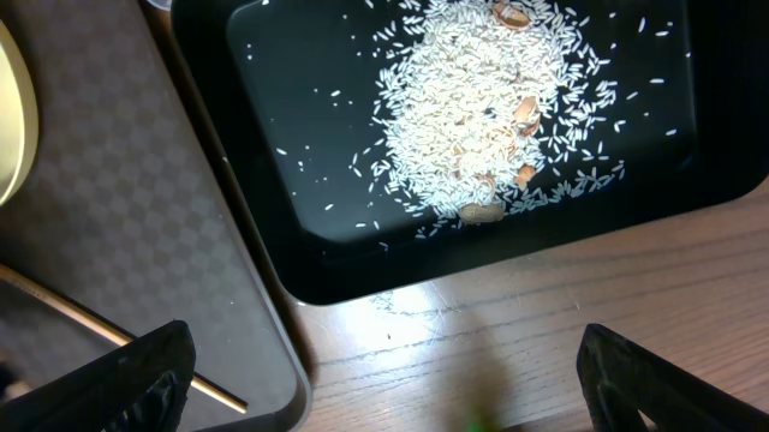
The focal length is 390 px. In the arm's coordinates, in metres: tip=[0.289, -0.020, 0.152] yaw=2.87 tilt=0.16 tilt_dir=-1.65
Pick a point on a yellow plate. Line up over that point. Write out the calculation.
Yellow plate: pixel (19, 84)
Where the gripper would land: (390, 201)
Error right in the picture ≈ -0.217 m
Error up in the picture ≈ 0.072 m
Picture right, in the arm's axes = (cos(yaw), sin(yaw)) = (cos(2.87), sin(2.87)) = (-0.963, 0.268)
Picture up, in the arm's axes = (-sin(yaw), cos(yaw)) = (-0.268, -0.963)
Move = error right × picture right + error up × picture up = -0.217 × (-0.963, 0.268) + 0.072 × (-0.268, -0.963) = (0.190, -0.127) m
Goal = tip + move = (0.289, -0.020) + (0.190, -0.127) = (0.479, -0.147) m
Distance to move = √(0.190² + (-0.127)²) = 0.229 m
Lined up before moving (within 0.02 m)? 0.229 ≥ 0.02, so no
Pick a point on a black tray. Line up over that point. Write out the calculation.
Black tray: pixel (695, 168)
Where the gripper would land: (390, 201)
Error right in the picture ≈ 0.187 m
Error up in the picture ≈ 0.023 m
Picture right, in the arm's axes = (cos(yaw), sin(yaw)) = (cos(2.87), sin(2.87)) = (-0.963, 0.268)
Picture up, in the arm's axes = (-sin(yaw), cos(yaw)) = (-0.268, -0.963)
Move = error right × picture right + error up × picture up = 0.187 × (-0.963, 0.268) + 0.023 × (-0.268, -0.963) = (-0.186, 0.028) m
Goal = tip + move = (0.289, -0.020) + (-0.186, 0.028) = (0.103, 0.008) m
Distance to move = √((-0.186)² + 0.028²) = 0.188 m
Lined up before moving (within 0.02 m)? 0.188 ≥ 0.02, so no
